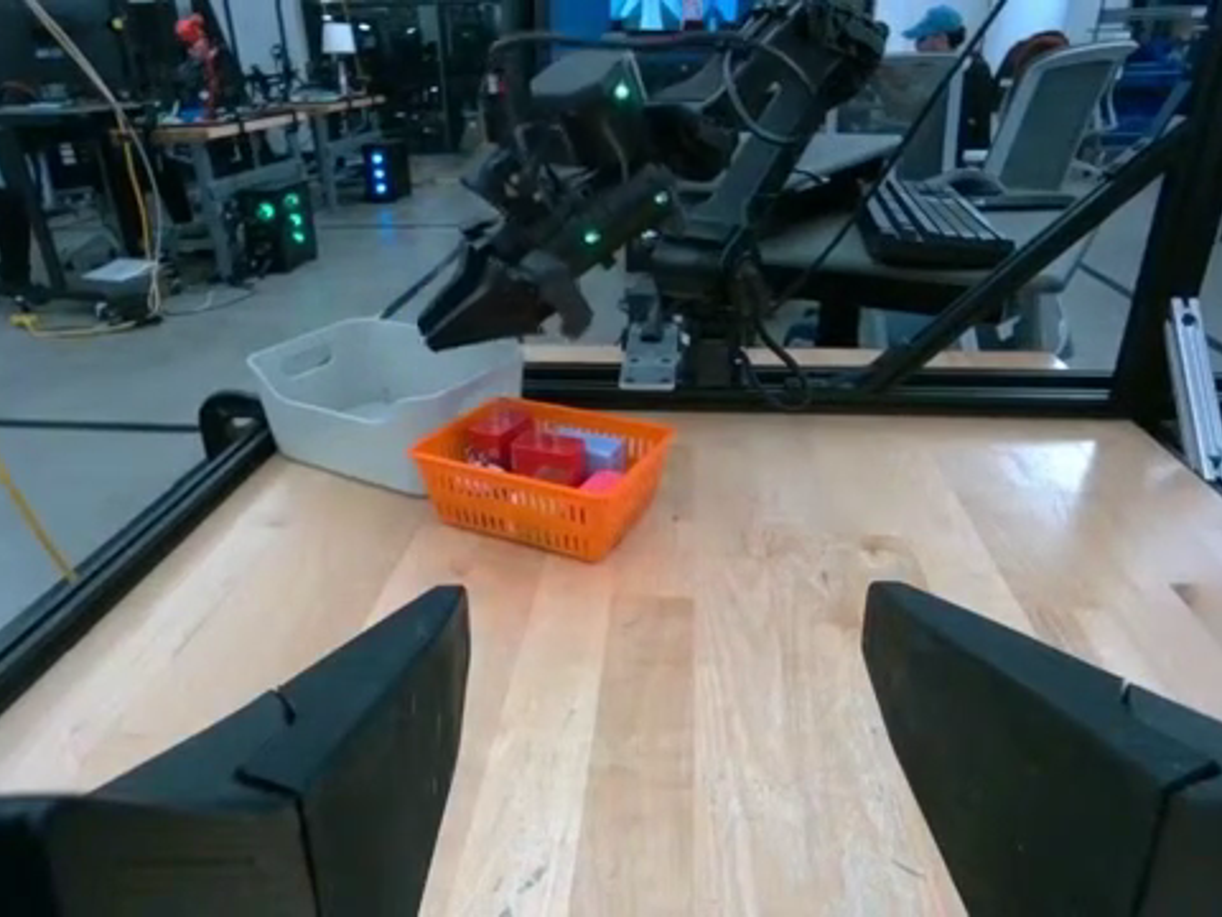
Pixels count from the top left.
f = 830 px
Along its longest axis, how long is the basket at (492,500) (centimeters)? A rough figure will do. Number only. 16
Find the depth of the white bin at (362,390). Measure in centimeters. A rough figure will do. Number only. 76
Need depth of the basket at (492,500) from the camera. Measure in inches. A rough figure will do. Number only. 21
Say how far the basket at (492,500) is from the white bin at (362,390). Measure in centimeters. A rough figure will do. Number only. 29
